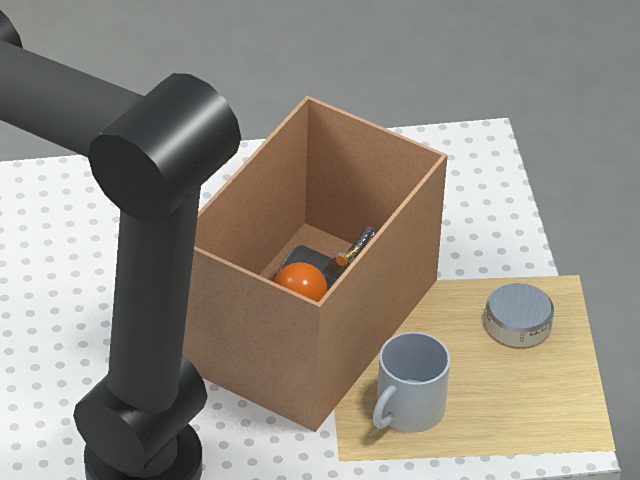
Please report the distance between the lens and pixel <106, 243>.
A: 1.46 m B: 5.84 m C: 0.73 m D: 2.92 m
D
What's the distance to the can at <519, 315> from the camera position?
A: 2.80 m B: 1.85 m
A
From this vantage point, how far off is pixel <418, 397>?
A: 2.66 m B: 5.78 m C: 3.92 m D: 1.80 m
A
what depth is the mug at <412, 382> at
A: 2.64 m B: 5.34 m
A
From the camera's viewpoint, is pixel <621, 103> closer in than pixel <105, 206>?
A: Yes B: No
B
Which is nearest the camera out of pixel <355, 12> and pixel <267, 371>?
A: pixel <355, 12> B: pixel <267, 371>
B
